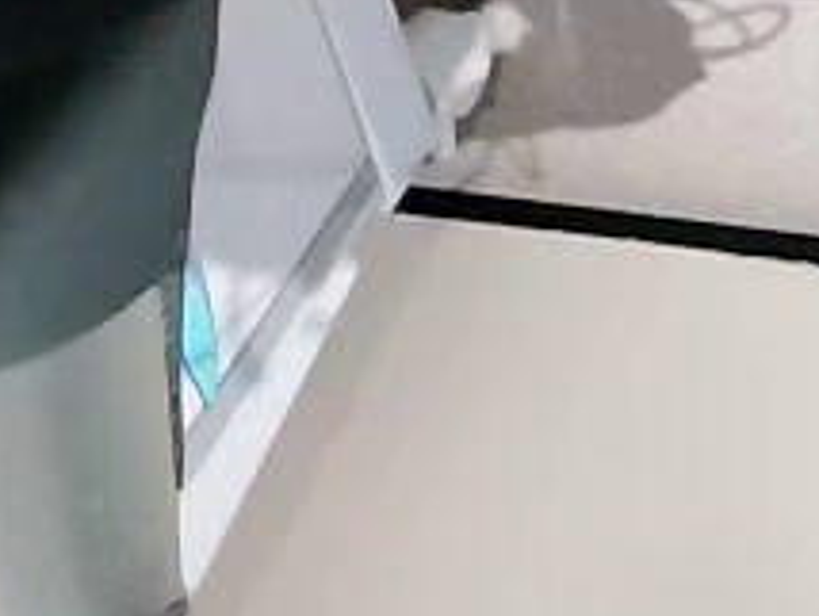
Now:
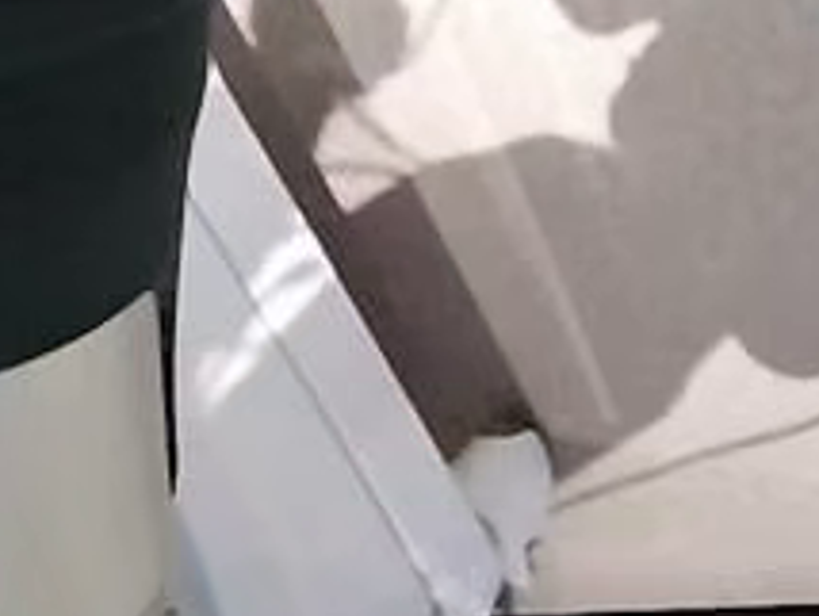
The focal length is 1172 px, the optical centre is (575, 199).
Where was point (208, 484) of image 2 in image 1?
out of view
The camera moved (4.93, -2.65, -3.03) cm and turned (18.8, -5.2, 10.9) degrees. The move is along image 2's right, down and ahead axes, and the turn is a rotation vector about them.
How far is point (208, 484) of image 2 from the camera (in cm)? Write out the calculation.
Same point in image 1: out of view, so can't triangulate
Depth by eye: about 60.7 cm
